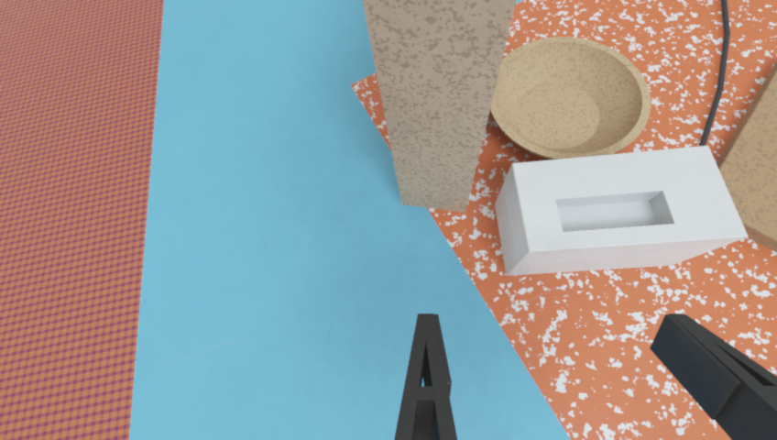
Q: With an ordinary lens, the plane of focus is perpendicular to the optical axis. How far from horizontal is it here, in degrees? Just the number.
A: 22
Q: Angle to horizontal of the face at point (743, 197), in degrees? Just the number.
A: 0
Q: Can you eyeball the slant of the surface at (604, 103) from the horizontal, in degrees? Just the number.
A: 43
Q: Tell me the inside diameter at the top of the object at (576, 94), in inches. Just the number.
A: 3.5
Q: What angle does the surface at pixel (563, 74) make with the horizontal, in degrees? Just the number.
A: 43
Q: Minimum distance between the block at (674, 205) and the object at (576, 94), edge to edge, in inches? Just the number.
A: 0.5
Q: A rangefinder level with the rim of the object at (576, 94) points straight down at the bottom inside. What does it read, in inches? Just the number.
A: 0.8
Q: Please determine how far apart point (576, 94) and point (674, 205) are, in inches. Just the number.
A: 4.6
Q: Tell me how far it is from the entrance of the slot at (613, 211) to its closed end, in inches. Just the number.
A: 0.5
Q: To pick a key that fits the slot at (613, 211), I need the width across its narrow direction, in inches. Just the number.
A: 0.7
